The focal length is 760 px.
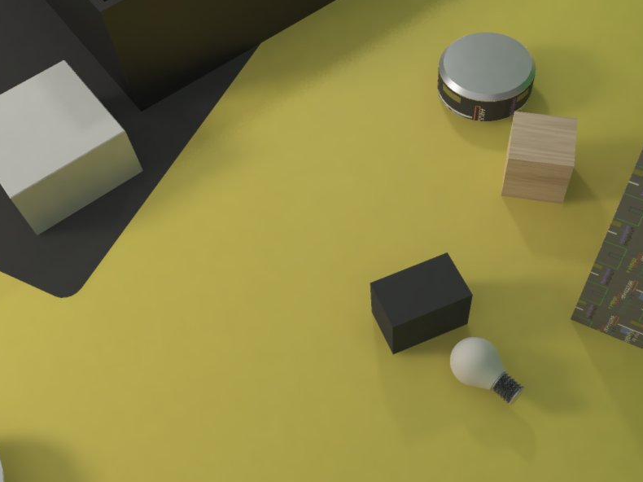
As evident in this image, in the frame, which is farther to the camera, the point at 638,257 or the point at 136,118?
the point at 136,118

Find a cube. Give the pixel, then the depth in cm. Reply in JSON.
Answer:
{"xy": [540, 157], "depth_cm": 59.2}

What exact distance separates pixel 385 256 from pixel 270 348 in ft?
0.391

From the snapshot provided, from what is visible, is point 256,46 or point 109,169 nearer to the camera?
point 109,169

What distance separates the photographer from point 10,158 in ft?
2.064

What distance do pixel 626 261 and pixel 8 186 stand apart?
46.9 centimetres

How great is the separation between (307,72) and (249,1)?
8.5 cm

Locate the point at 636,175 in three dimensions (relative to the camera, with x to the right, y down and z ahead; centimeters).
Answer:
(17.4, -3.6, 41.9)

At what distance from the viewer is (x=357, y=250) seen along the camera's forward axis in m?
0.618

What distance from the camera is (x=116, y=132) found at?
63.5 cm

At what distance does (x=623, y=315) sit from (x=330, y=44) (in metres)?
0.389

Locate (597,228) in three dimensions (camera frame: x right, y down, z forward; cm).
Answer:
(22.3, -1.0, 61.1)

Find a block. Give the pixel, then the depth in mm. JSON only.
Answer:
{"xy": [420, 303], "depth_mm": 536}

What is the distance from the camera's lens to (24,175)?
2.027ft

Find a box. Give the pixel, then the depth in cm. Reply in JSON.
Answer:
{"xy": [58, 146], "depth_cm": 63.2}

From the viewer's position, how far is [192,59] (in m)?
0.718

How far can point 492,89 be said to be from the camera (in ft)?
2.147

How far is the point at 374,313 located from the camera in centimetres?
57.6

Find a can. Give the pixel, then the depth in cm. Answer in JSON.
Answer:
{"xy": [486, 76], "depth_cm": 66.3}

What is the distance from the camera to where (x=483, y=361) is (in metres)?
0.522

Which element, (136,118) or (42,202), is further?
(136,118)
